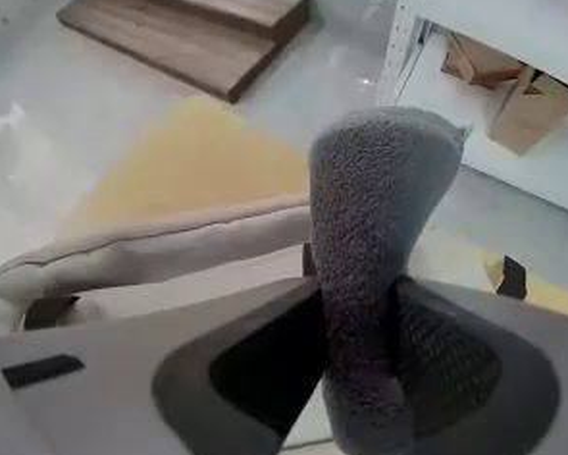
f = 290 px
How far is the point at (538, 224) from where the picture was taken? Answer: It's about 0.877 m away.
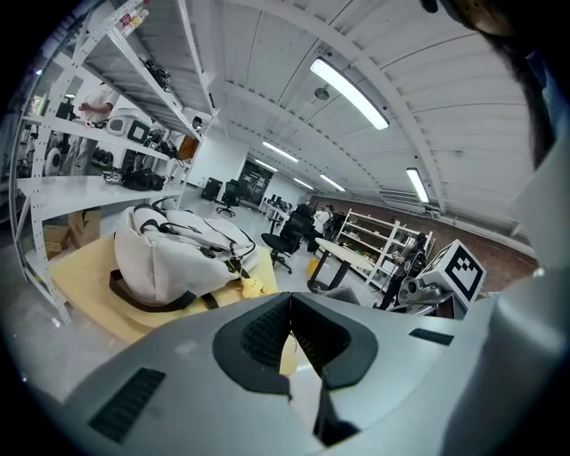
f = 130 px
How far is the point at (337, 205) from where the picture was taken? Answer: It's about 5.584 m away.
